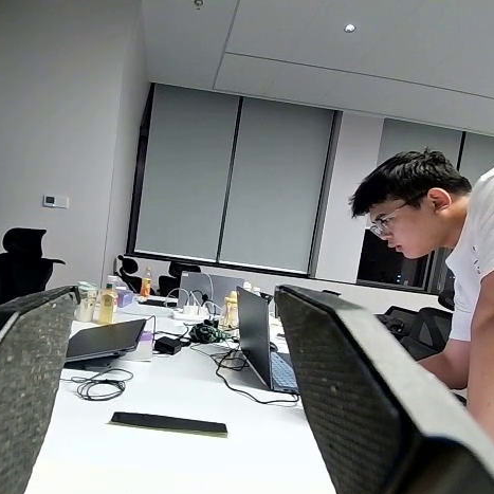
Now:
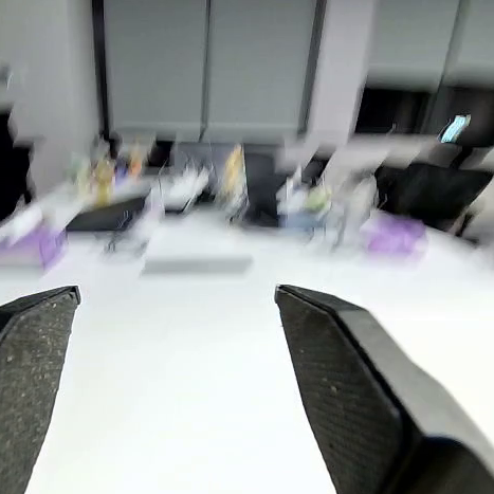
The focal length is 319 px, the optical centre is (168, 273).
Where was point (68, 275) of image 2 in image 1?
hidden
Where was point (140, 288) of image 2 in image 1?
[95, 449]
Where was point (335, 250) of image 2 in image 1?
hidden
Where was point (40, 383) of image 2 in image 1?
on the gripper
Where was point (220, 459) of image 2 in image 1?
out of view
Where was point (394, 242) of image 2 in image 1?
hidden
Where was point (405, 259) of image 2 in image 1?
hidden
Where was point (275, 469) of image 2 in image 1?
out of view
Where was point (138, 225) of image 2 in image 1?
[123, 361]
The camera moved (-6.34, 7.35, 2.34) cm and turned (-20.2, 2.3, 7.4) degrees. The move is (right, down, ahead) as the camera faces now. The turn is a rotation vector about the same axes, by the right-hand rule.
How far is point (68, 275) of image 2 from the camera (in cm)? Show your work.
Same point in image 1: hidden, so can't triangulate
Depth ≈ 57.8 cm
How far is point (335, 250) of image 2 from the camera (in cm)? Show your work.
Same point in image 1: hidden, so can't triangulate
Depth ≈ 71.3 cm
